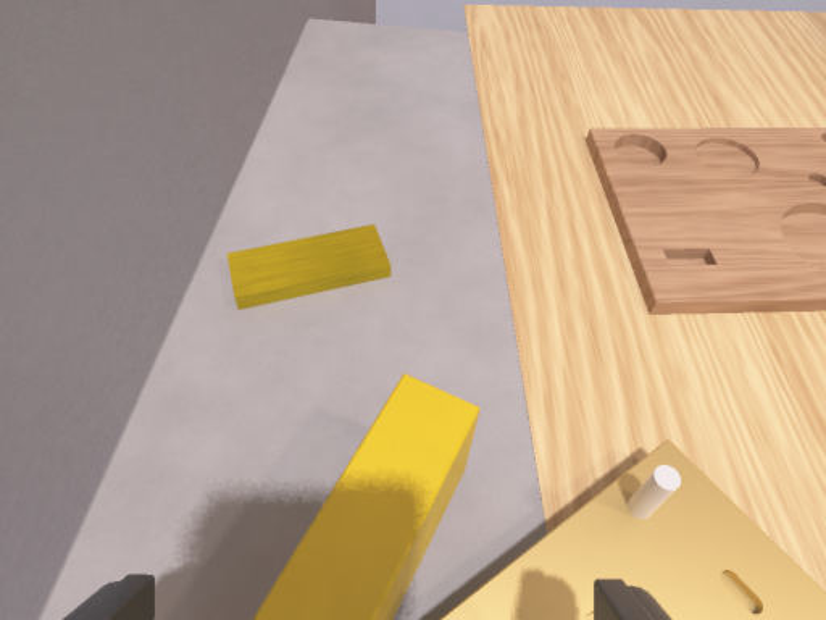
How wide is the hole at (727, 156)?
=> 3 cm
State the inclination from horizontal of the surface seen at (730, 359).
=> 0 degrees
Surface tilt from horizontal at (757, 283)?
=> 0 degrees
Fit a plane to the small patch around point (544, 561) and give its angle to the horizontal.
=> 0 degrees
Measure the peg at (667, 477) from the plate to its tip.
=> 2 cm
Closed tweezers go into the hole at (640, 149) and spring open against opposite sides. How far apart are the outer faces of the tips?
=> 3 cm
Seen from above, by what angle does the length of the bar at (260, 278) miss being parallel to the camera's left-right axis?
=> 18 degrees
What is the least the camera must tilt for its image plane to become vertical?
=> 52 degrees
